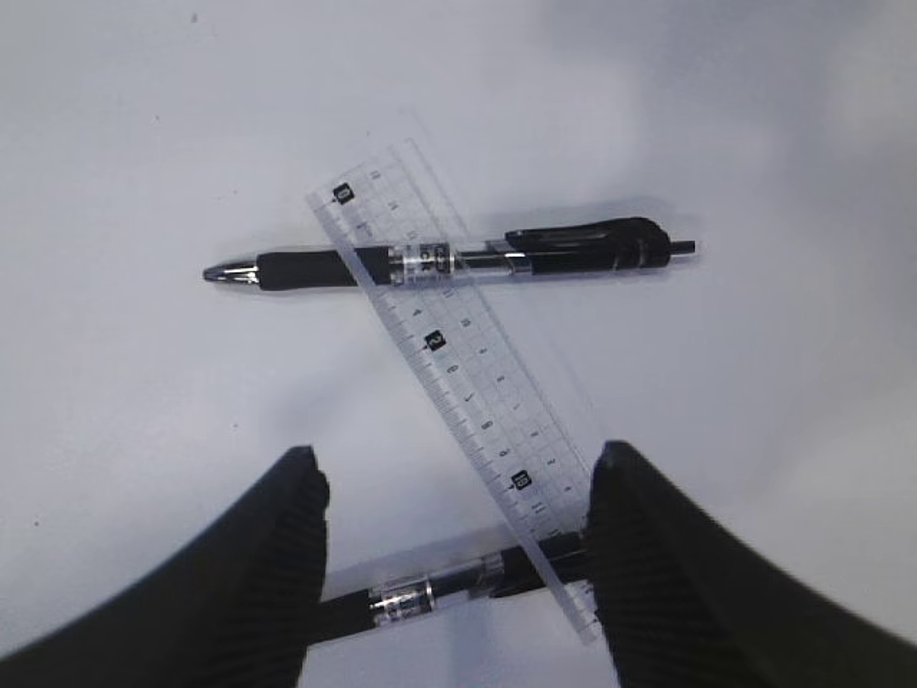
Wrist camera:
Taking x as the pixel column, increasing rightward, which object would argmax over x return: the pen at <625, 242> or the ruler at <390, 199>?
the pen
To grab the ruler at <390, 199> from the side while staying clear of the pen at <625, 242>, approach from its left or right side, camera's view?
left
